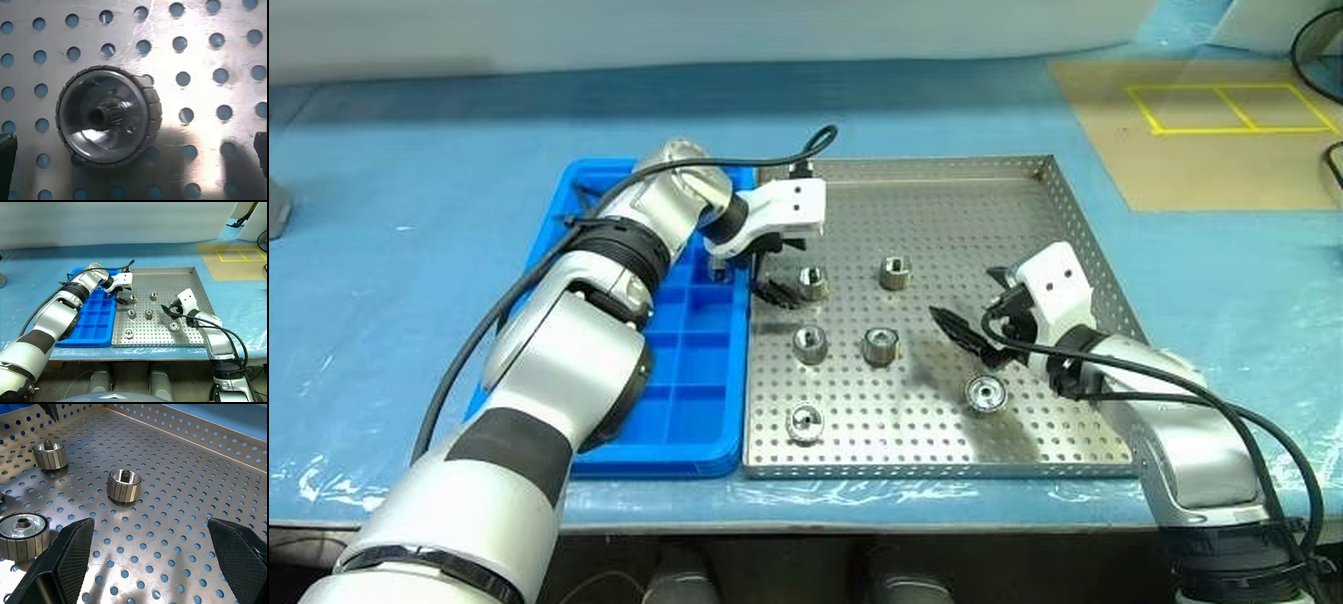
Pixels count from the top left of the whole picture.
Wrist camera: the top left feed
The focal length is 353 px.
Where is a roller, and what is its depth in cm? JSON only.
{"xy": [108, 114], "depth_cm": 12.0}
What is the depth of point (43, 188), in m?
0.146
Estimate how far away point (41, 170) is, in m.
0.147
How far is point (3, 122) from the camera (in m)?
0.153
